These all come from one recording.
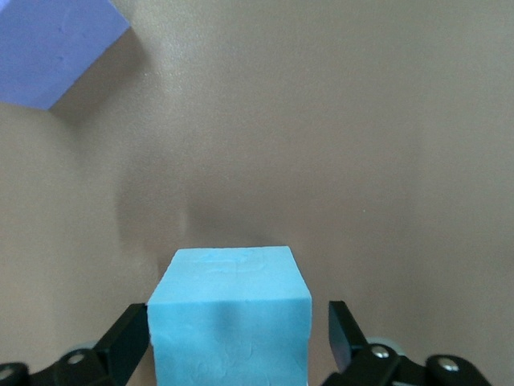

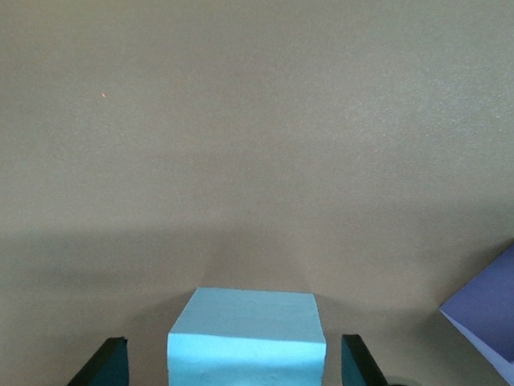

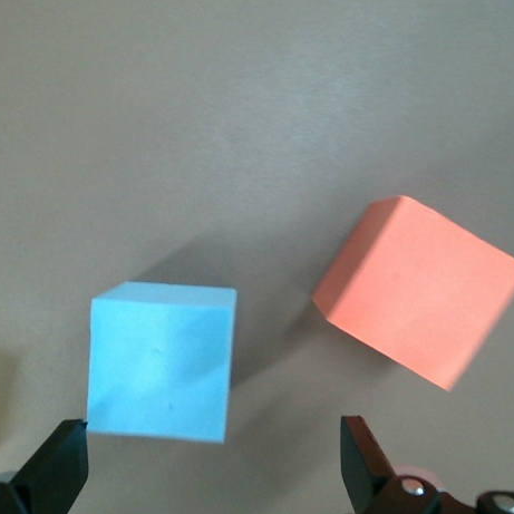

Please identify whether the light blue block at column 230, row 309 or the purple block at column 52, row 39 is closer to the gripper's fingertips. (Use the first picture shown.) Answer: the light blue block
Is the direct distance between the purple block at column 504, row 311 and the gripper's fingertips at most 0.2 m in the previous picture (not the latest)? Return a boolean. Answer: true
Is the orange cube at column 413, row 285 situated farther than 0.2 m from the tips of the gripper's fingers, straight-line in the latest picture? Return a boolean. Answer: false
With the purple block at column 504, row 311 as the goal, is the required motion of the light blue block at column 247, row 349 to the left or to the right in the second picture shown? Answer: right
